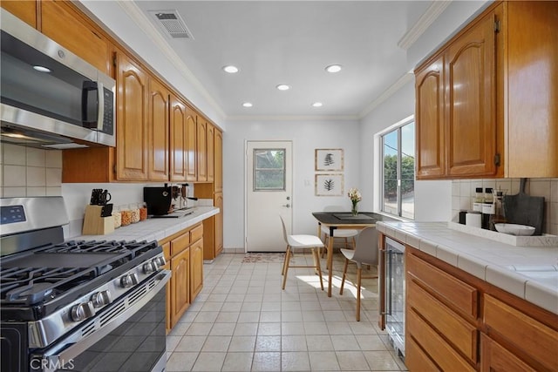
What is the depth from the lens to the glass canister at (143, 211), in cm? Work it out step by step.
Edge pixels: (143, 203), (143, 220)
True size across the view ≈ 15.8 cm
Size in the image = 220 - 203 = 17 px
Focal length ≈ 270 px
Depth = focal length · true size / size in the image = 270 · 15.8 / 17 = 250.9 cm
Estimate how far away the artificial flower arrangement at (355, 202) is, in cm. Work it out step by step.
Edge pixels: (351, 188), (357, 213)
True size across the view ≈ 34.0 cm
Size in the image = √((357 - 351)² + (213 - 188)²) = 26 px
Depth = focal length · true size / size in the image = 270 · 34.0 / 26 = 353.1 cm
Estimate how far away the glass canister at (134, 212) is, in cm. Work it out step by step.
Edge pixels: (134, 204), (136, 222)
True size across the view ≈ 16.2 cm
Size in the image = √((136 - 134)² + (222 - 204)²) = 18 px
Depth = focal length · true size / size in the image = 270 · 16.2 / 18 = 243.0 cm
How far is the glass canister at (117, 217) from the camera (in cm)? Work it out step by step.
Edge pixels: (114, 205), (115, 228)
True size across the view ≈ 17.7 cm
Size in the image = √((115 - 114)² + (228 - 205)²) = 23 px
Depth = focal length · true size / size in the image = 270 · 17.7 / 23 = 207.8 cm
